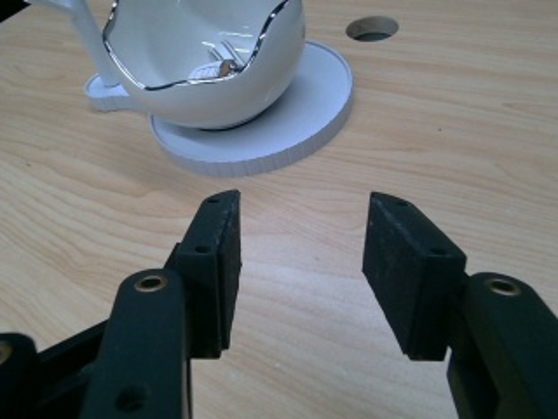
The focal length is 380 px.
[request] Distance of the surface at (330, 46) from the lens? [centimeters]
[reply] The depth is 36.1 cm.
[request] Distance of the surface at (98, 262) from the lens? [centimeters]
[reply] The depth is 24.3 cm.
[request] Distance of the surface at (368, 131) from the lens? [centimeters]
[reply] The depth is 27.9 cm.
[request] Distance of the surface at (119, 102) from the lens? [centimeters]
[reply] The depth is 34.6 cm.
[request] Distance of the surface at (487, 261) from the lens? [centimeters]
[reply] The depth is 20.3 cm.
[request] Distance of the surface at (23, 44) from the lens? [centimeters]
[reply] The depth is 48.9 cm.
